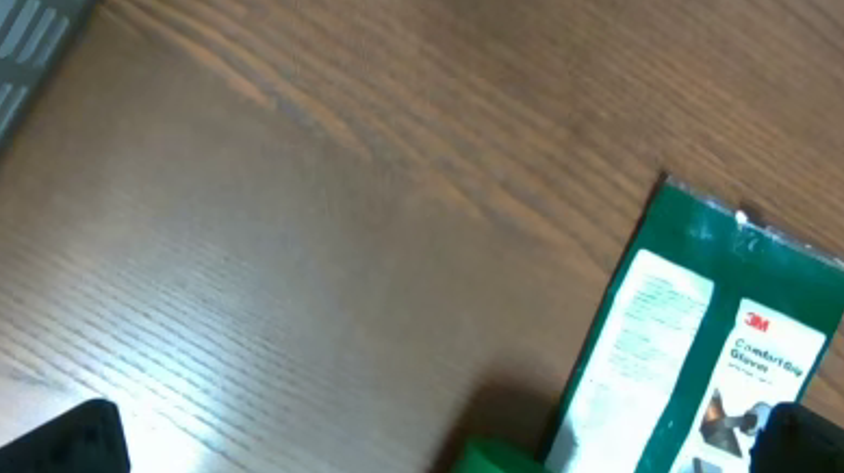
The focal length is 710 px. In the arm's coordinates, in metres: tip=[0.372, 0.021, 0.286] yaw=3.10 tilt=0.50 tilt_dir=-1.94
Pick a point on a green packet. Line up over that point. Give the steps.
Green packet: pixel (725, 300)
Where the gripper would land: (337, 260)
Gap right in the picture ≈ 0.223 m
Gap up in the picture ≈ -0.025 m
Picture right, in the arm's axes = (cos(yaw), sin(yaw)) = (cos(3.10), sin(3.10)) = (-0.999, 0.042)
Picture up, in the arm's axes = (-sin(yaw), cos(yaw)) = (-0.042, -0.999)
Move = gap right · picture right + gap up · picture up = 0.223 · (-0.999, 0.042) + (-0.025) · (-0.042, -0.999) = (-0.222, 0.034) m
Goal = tip + move = (0.372, 0.021) + (-0.222, 0.034) = (0.150, 0.055) m
Distance to move = √((-0.222)² + 0.034²) = 0.225 m
Already lined up (within 0.02 m)? 0.225 ≥ 0.02, so no
